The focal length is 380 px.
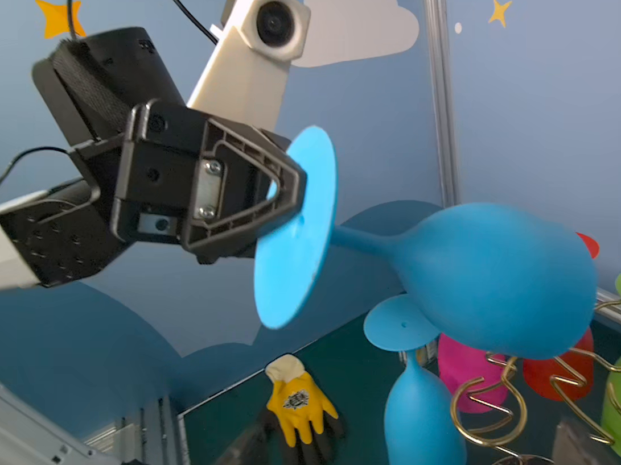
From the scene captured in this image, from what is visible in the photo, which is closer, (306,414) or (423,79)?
(306,414)

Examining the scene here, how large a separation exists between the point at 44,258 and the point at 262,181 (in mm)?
213

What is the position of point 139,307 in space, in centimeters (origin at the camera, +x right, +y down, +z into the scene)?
(-28.7, 12.4, 77.7)

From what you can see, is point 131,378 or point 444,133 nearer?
point 131,378

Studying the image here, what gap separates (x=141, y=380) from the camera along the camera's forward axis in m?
0.818

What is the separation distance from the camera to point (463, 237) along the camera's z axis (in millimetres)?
178

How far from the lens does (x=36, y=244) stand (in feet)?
1.094

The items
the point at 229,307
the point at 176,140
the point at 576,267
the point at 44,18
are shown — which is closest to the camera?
the point at 576,267

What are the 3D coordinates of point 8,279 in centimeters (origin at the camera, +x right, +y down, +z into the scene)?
(-22.0, 3.3, 35.7)

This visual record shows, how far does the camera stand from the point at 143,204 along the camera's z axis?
0.223 metres

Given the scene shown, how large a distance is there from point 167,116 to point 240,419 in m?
0.630

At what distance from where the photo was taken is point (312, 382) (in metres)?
0.716

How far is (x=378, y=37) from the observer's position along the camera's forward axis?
77.5cm

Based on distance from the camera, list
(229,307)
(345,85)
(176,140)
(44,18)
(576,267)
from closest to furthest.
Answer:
1. (576,267)
2. (176,140)
3. (44,18)
4. (345,85)
5. (229,307)

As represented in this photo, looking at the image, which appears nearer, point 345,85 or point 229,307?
point 345,85

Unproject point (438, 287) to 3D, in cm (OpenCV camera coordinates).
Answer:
(6.3, 2.5, 17.9)

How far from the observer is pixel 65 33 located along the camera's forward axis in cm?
63.3

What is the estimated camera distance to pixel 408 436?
35.1cm

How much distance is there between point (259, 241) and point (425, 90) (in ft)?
2.527

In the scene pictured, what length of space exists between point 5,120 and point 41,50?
0.341ft

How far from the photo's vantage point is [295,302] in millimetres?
150

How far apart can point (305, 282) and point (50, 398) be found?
31.13 inches

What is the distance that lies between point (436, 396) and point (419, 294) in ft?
0.673
